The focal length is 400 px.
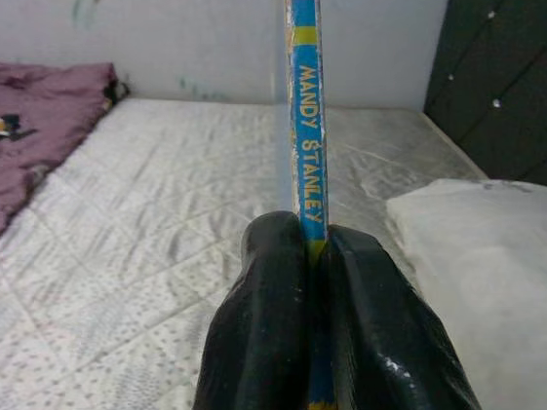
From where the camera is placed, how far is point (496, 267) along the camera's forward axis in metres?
0.49

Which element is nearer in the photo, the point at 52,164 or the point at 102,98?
the point at 52,164

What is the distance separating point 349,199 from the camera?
86.9 centimetres

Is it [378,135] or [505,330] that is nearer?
[505,330]

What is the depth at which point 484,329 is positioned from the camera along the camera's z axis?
17.77 inches

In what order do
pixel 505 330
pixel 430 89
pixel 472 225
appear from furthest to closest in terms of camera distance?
pixel 430 89 > pixel 472 225 > pixel 505 330

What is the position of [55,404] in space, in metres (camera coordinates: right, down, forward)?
(-0.252, 0.230, 0.453)

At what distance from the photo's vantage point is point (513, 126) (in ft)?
2.88

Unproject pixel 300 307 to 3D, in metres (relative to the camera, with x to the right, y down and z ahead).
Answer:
(0.004, 0.017, 0.064)

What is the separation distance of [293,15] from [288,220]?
0.05 m

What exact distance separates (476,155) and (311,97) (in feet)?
3.53

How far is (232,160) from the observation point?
3.295 ft

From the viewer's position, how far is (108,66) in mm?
1282

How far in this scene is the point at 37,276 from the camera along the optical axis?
627 mm

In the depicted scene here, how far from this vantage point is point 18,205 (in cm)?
77.5

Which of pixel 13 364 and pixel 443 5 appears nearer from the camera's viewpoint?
pixel 13 364

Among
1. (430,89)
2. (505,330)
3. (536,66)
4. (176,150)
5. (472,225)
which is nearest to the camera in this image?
(505,330)

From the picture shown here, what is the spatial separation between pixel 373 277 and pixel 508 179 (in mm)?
982

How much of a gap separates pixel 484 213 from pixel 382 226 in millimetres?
227

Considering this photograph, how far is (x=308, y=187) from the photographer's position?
0.310ft

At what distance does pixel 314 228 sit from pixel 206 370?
0.138ft

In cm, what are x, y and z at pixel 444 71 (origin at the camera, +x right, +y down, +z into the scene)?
(53.5, -42.0, 121.8)

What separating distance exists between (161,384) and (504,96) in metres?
0.94
